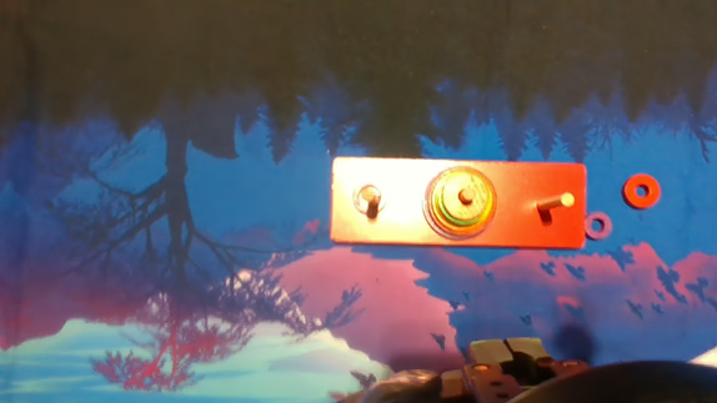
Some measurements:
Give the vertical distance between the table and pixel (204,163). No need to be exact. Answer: 0 in
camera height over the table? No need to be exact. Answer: 16 in
